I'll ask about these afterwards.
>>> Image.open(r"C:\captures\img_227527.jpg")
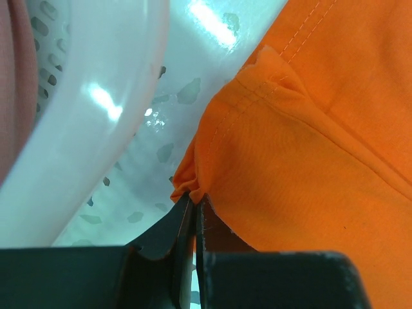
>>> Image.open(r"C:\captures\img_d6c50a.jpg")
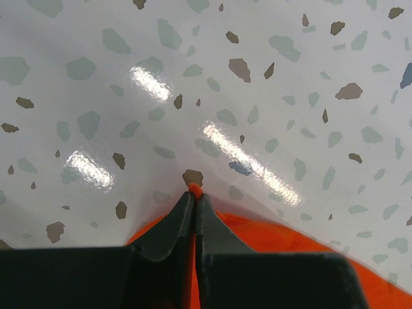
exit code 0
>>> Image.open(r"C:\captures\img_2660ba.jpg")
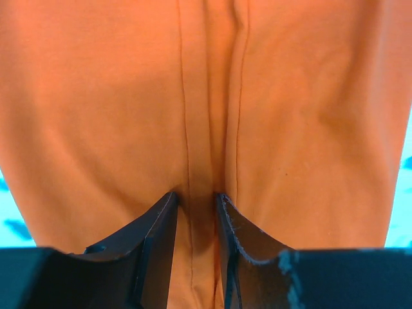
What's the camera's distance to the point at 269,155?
13.7cm
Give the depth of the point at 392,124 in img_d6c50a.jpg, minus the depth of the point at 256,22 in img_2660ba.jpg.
9.0cm
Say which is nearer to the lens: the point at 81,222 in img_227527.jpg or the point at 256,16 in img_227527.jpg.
the point at 256,16 in img_227527.jpg
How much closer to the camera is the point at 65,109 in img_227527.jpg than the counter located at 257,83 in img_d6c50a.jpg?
4.6cm
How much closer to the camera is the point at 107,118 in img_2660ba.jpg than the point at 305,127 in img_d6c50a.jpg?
6.8cm
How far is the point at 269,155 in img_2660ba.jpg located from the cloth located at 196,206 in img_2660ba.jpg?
5.0cm
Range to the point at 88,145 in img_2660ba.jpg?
13.0cm
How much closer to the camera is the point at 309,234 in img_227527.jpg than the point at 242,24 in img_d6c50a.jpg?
2.4cm
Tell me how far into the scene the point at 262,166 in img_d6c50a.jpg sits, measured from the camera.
19.6cm
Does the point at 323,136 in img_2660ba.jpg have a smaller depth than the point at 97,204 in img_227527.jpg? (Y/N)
Y
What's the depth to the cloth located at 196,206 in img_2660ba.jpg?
14.4cm
